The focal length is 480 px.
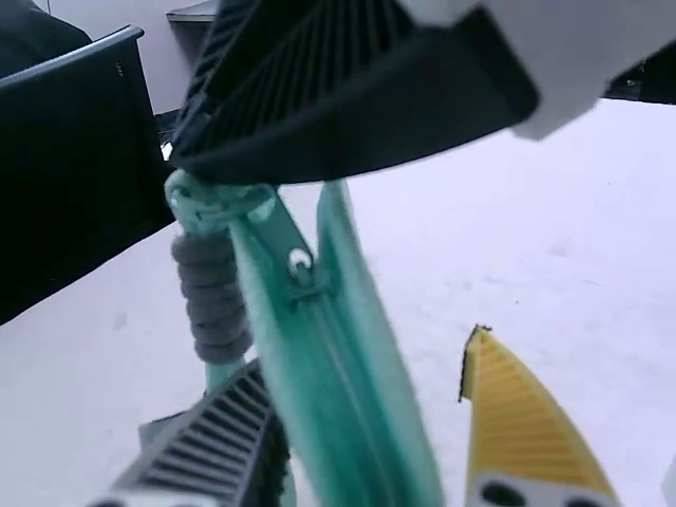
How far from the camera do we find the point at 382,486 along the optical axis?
10.0 cm

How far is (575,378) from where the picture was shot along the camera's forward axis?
1.020 feet

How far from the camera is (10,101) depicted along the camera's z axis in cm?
59.6

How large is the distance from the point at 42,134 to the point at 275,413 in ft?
2.266

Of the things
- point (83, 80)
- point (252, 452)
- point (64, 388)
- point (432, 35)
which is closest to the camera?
point (432, 35)

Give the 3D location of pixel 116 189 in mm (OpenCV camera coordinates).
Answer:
(-355, -106, 769)

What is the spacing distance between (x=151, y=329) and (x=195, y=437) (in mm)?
353

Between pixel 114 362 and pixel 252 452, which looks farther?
pixel 114 362

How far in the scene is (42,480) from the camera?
317mm

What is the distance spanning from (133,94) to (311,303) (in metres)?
0.722

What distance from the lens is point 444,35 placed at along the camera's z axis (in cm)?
6.4

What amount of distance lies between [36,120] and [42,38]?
22.1 centimetres

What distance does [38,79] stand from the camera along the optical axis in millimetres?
616

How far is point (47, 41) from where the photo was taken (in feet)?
2.484

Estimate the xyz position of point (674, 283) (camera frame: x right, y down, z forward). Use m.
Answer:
(0.256, 0.021, 0.364)

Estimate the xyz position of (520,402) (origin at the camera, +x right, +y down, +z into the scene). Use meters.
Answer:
(0.043, 0.034, 0.112)

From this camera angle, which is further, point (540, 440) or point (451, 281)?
point (451, 281)

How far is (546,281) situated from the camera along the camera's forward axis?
1.249 ft

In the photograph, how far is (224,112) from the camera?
0.107 metres

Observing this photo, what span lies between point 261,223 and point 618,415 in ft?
0.893

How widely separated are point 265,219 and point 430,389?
0.240m

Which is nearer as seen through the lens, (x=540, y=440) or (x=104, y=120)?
(x=540, y=440)

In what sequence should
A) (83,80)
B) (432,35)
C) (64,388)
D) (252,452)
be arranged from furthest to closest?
(83,80) → (64,388) → (252,452) → (432,35)
